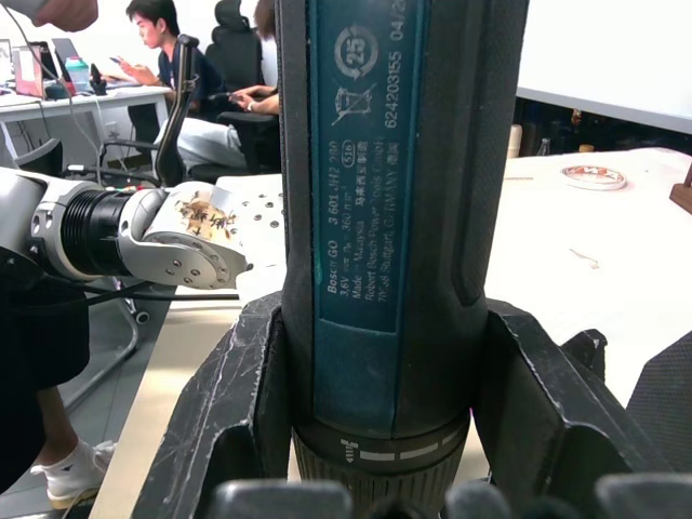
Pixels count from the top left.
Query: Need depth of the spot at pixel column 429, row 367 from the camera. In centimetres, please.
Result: 6.9cm
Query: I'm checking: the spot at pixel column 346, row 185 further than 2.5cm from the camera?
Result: yes
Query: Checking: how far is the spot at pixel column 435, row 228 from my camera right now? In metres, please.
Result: 0.061m
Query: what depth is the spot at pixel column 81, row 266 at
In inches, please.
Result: 10.8in
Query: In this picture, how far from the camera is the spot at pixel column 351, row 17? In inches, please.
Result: 2.2in
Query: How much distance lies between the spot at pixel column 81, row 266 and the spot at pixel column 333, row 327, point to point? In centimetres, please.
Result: 26.8cm
